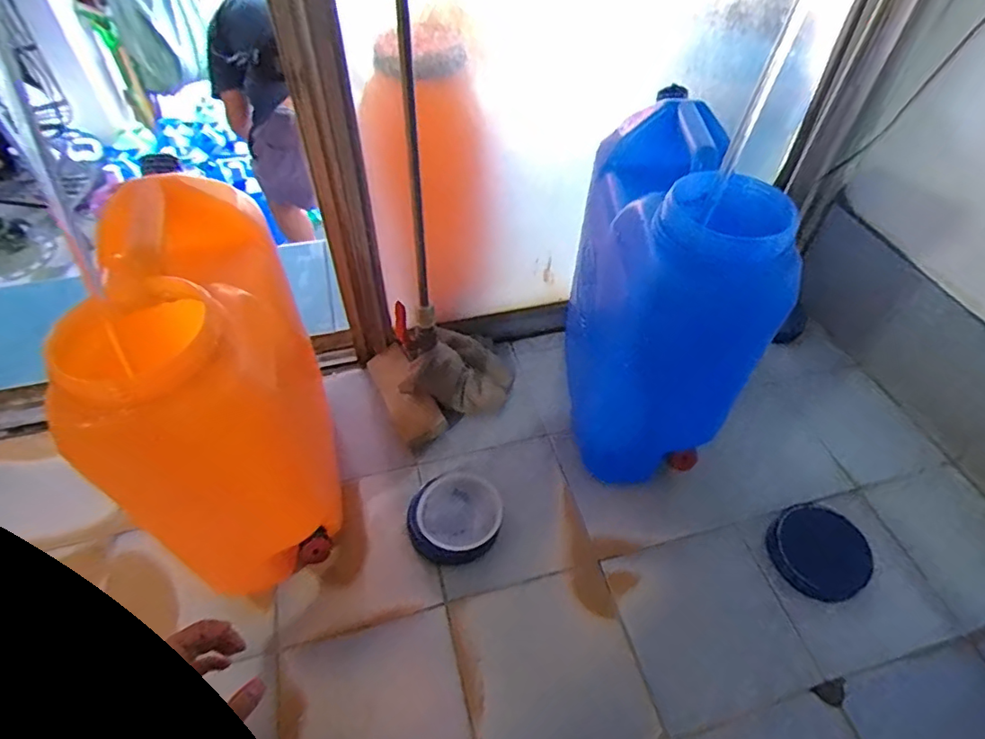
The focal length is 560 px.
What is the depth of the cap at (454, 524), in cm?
75.0
